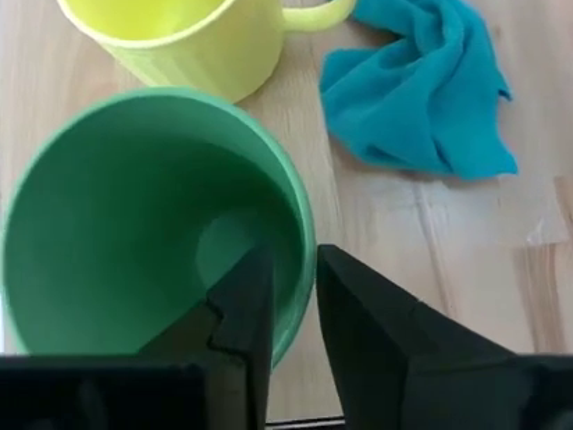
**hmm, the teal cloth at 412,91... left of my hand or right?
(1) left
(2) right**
(2)

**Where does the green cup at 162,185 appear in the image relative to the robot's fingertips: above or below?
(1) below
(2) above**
(2)

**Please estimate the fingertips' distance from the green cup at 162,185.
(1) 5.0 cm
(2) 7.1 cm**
(2)

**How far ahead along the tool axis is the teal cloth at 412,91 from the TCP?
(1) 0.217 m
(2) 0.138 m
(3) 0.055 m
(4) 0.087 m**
(1)

